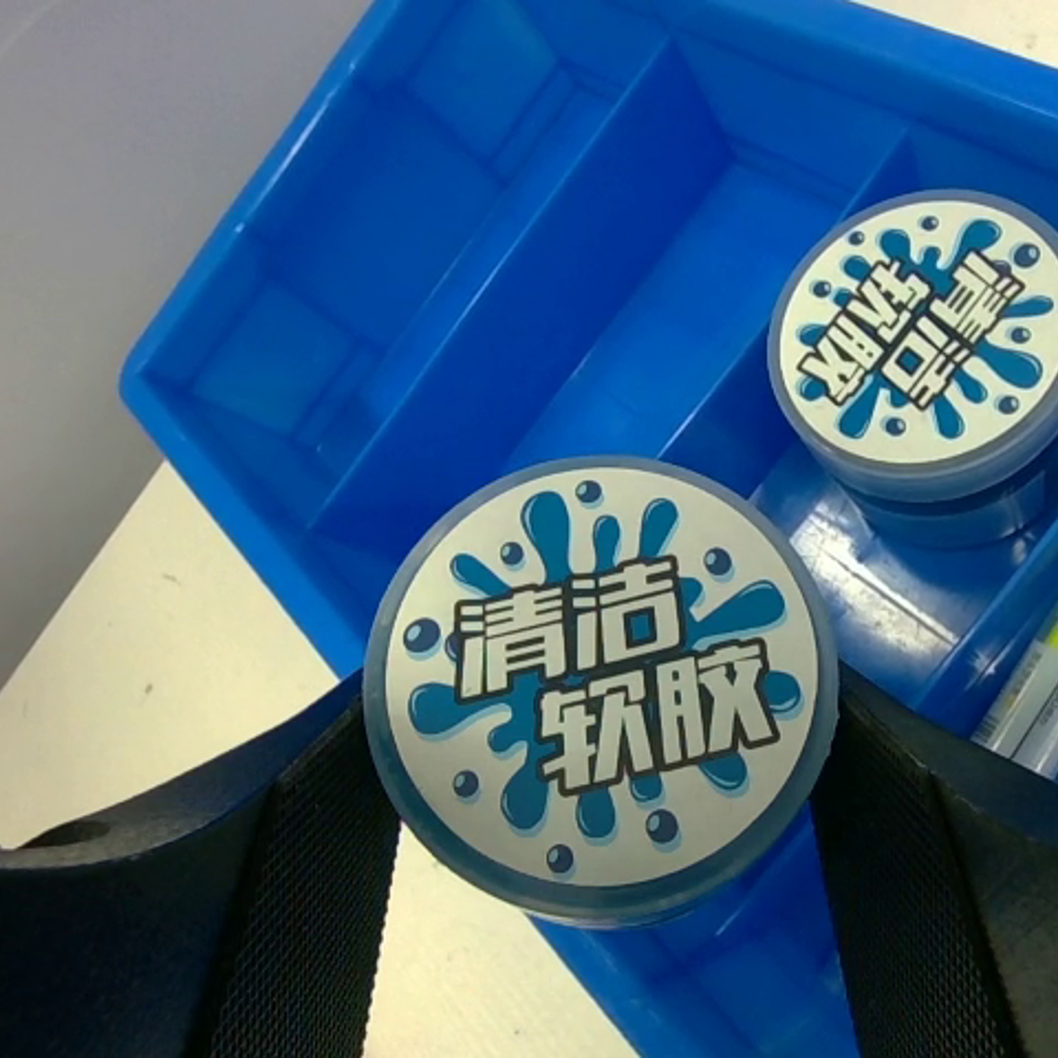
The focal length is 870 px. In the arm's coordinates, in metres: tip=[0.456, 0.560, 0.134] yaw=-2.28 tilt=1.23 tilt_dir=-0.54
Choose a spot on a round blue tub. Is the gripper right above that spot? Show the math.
Round blue tub: pixel (605, 686)
Spot straight below the gripper: (609, 646)
Offset right in the picture ≈ 0.019 m
Offset up in the picture ≈ -0.013 m
Picture right, in the arm's axes = (cos(yaw), sin(yaw)) = (cos(-2.28), sin(-2.28)) = (-0.651, -0.759)
Picture up, in the arm's axes = (-sin(yaw), cos(yaw)) = (0.759, -0.651)
Move = offset right × picture right + offset up × picture up = 0.019 × (-0.651, -0.759) + (-0.013) × (0.759, -0.651) = (-0.022, -0.006) m
Target = tip + move = (0.456, 0.560) + (-0.022, -0.006) = (0.434, 0.554) m
Distance to move = √((-0.022)² + (-0.006)²) = 0.023 m
Lined up (within 0.02 m)? 0.023 ≥ 0.02, so no
